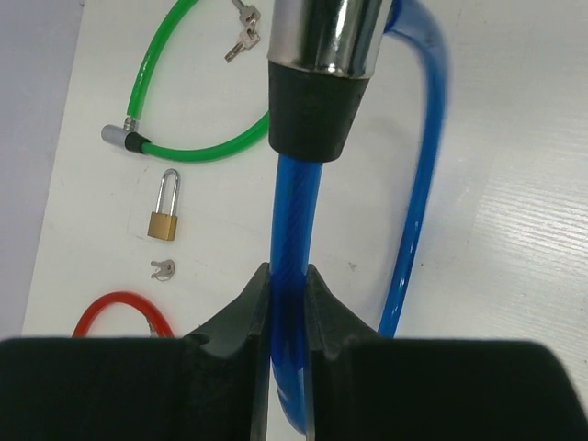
Input: Work out which of pixel (209, 54) and pixel (537, 210) is closer to the camera.
Output: Pixel (537, 210)
Input: What's the 3D distance pixel (422, 299) to pixel (84, 119)? A rough figure will do. Write numbers in words.
Output: Eighteen inches
Input: Tell me the distance from the viewpoint to pixel (422, 299). A rough figure will do. Write numbers in words.
Output: Ten inches
